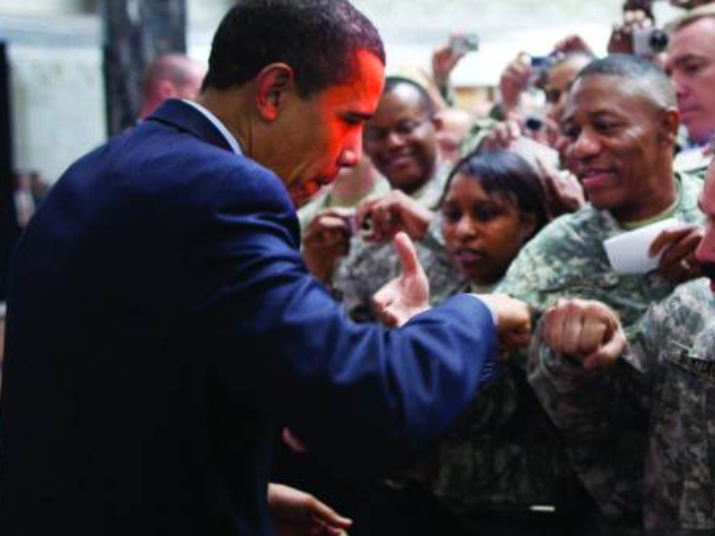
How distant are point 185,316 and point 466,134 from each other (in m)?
3.43

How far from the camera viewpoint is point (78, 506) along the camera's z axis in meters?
1.60

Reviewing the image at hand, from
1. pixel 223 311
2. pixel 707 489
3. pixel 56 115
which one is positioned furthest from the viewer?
pixel 56 115

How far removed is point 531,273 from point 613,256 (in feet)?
0.77

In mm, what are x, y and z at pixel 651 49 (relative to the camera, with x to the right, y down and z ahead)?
(1041, -775, 3783)

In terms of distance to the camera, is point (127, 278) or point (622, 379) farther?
point (622, 379)

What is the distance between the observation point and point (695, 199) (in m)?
2.68

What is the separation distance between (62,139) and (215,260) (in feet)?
34.5

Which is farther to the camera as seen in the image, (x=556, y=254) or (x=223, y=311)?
(x=556, y=254)

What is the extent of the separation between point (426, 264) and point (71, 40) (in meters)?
9.08

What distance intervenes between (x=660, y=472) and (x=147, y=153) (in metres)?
1.08

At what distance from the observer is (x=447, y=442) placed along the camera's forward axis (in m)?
2.56

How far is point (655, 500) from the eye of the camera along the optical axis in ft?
6.61

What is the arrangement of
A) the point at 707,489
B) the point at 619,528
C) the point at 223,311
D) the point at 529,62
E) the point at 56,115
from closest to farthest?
the point at 223,311
the point at 707,489
the point at 619,528
the point at 529,62
the point at 56,115

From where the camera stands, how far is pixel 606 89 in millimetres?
2574

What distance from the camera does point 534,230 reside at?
113 inches

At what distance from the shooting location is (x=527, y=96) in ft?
16.7

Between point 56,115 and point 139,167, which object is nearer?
point 139,167

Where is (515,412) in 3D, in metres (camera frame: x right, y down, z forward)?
(0.36, 0.33, 2.50)

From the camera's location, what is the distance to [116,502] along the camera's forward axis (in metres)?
1.59

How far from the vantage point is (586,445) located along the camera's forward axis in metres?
2.23

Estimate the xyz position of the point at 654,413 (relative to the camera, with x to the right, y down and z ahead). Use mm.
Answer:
(563, 278, 2061)

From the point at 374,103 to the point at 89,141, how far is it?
10.4 metres
